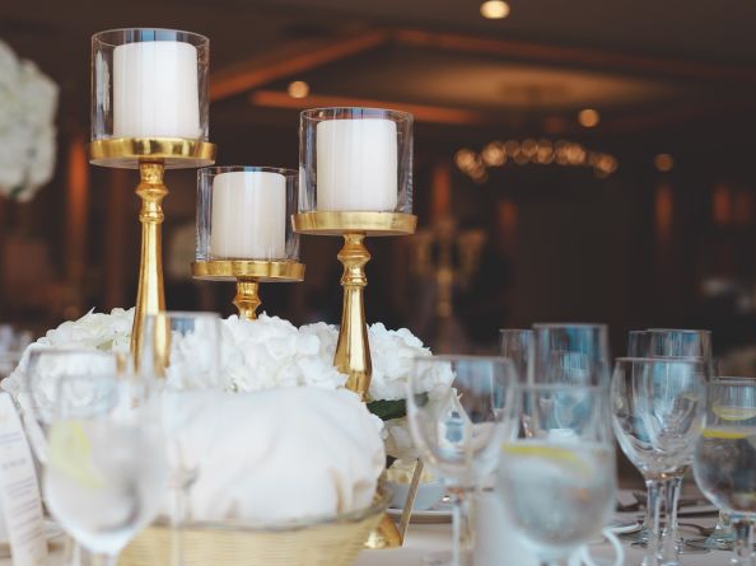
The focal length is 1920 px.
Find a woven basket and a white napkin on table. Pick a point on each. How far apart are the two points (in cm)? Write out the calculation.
Woven basket: pixel (253, 551), depth ≈ 141.2 cm
White napkin on table: pixel (278, 453), depth ≈ 140.5 cm
Gap in the image plane ≈ 7.5 cm
Depth gap = 141.2 − 140.5 = 0.7 cm
Distance = √(gap in the image plane² + depth gap²) = √(7.5² + 0.7²) = 7.5 cm
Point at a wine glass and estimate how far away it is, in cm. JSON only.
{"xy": [178, 419], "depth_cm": 139.0}
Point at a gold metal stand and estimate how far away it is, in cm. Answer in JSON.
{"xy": [152, 206], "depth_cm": 164.9}
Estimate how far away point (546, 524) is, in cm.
130.5
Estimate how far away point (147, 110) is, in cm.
161.8
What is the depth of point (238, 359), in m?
1.556
